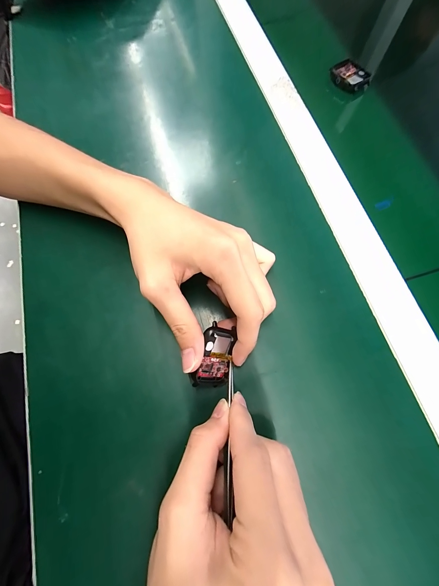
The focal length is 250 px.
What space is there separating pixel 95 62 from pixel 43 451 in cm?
44.4

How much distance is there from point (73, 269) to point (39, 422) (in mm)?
130

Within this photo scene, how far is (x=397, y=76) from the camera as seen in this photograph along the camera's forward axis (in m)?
1.00

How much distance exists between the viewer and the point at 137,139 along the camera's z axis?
0.29 meters

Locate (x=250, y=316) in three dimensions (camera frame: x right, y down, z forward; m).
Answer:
(0.021, 0.016, 0.170)

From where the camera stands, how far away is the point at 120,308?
0.728 feet

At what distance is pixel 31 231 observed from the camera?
0.826ft

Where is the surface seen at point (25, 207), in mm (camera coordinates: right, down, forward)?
(-198, -87, 254)

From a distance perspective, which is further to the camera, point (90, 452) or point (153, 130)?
point (153, 130)

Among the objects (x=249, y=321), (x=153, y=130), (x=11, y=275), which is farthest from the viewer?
(x=11, y=275)

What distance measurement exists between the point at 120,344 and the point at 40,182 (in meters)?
0.16

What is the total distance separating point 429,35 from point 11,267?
1.77 metres

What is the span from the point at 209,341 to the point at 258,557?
111mm

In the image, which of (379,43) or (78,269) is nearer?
(78,269)

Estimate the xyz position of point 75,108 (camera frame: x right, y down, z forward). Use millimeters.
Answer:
(-182, -233, 316)

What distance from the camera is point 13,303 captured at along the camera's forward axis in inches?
40.26

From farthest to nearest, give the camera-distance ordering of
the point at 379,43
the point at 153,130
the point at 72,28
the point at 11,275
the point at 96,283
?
1. the point at 11,275
2. the point at 379,43
3. the point at 72,28
4. the point at 153,130
5. the point at 96,283

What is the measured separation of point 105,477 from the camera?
18.2 centimetres

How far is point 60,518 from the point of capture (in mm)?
175

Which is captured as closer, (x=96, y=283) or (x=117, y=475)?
(x=117, y=475)

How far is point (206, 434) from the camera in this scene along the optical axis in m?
0.16

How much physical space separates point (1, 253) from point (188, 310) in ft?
4.23

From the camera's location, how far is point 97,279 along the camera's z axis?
233mm
